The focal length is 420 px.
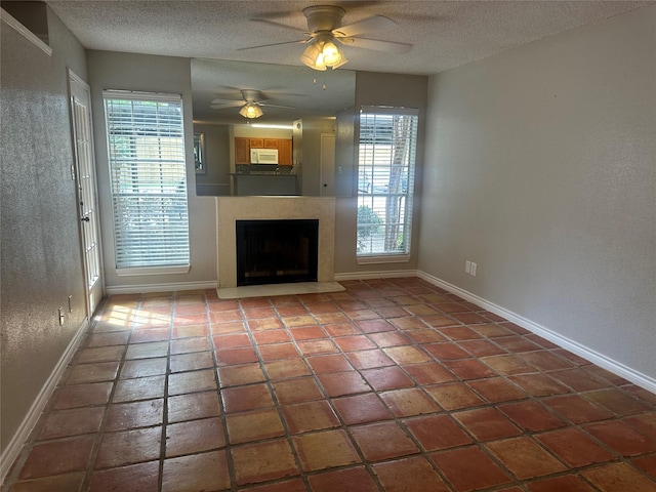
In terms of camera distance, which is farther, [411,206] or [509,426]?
[411,206]

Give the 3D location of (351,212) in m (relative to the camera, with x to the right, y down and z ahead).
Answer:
(0.27, -0.39, 4.92)

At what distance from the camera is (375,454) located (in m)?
1.99

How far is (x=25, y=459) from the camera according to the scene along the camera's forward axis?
1.90 m

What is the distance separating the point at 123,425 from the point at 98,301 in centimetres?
217

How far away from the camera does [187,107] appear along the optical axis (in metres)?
4.21

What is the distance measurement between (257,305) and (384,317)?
1.22 meters

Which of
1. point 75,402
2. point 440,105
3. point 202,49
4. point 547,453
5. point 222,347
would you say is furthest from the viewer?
point 440,105

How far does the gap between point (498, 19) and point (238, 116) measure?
101 inches

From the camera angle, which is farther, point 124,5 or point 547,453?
point 124,5

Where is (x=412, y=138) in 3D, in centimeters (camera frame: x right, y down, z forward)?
(99, -126, 496)

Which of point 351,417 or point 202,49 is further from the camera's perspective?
point 202,49

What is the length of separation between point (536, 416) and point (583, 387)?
1.82 feet

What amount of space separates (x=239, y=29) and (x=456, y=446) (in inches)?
122

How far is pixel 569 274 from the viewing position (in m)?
3.13

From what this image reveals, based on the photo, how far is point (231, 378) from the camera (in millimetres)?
2658

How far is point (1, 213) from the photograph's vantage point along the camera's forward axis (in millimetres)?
1861

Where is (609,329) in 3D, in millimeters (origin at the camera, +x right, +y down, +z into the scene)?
(1899, 564, 2852)

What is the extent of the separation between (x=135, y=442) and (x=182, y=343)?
1.16m

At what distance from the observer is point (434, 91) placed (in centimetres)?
476

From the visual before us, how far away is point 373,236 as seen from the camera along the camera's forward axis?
5059 mm

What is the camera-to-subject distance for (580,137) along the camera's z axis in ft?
9.84

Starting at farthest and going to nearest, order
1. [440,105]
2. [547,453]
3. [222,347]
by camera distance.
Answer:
[440,105], [222,347], [547,453]
